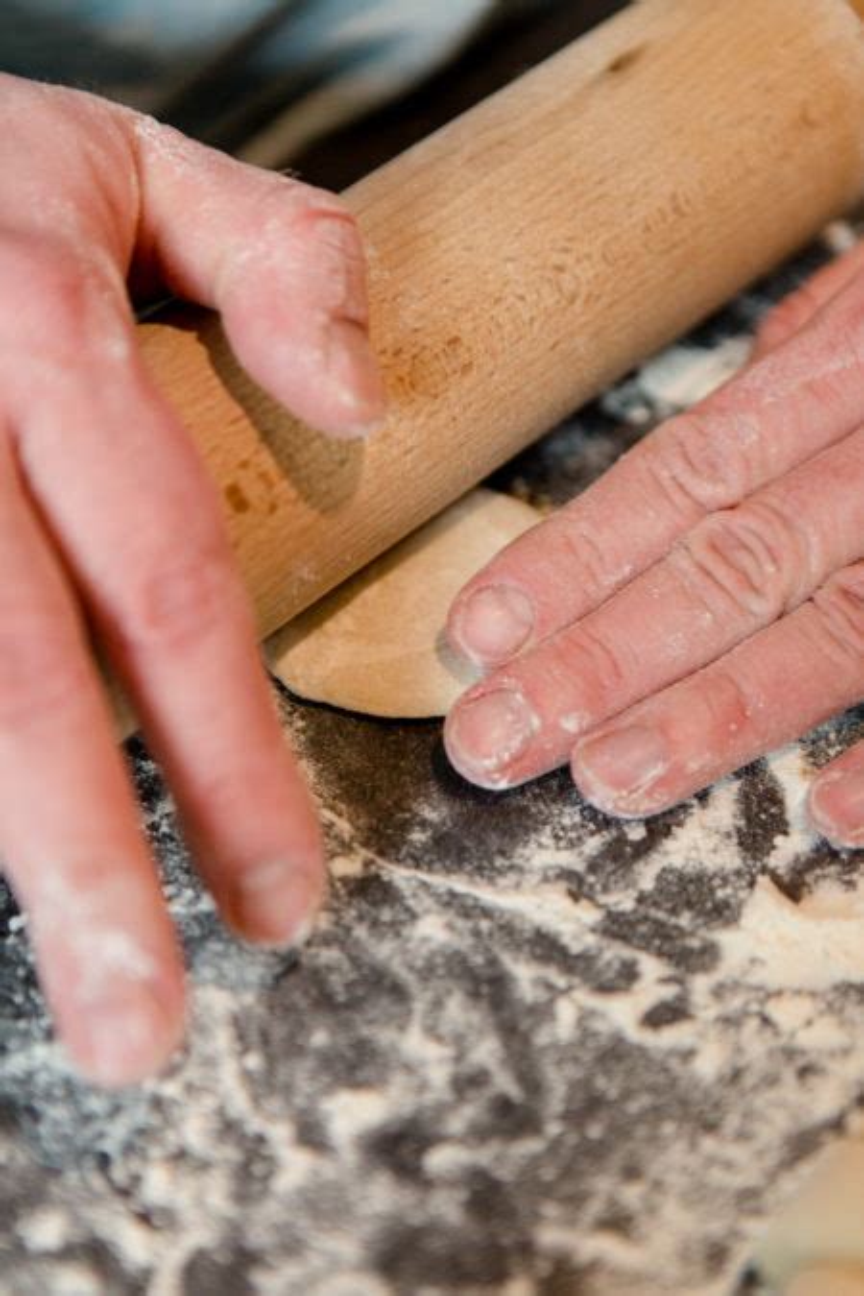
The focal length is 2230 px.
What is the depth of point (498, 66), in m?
0.458
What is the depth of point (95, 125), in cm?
34.4
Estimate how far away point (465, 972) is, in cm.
34.6
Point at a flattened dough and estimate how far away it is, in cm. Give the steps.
Pixel: (398, 617)
Edges: (310, 699), (519, 500)
Span in the image = √((519 - 310)² + (699 - 500)²) = 289 px
Actual span ≈ 5.0 cm
Distance = focal length × actual span / span in the image = 2230 × 5.0 / 289 = 38.6 cm
